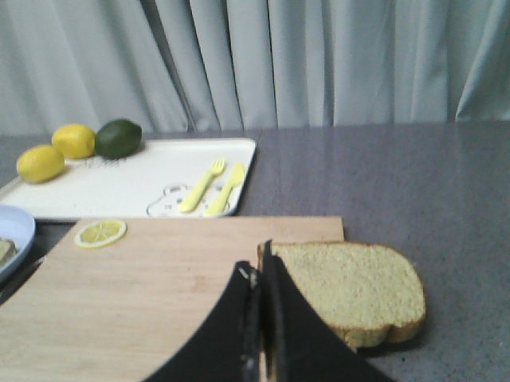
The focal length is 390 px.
1. The lemon slice stays put; if you carried the bread there, would you move it right or left across the image? Format: JSON
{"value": "left"}
2. Suppose the gripper extends 25 centimeters forward. Do the fingertips end up short of the point level with the bread? Format: JSON
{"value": false}
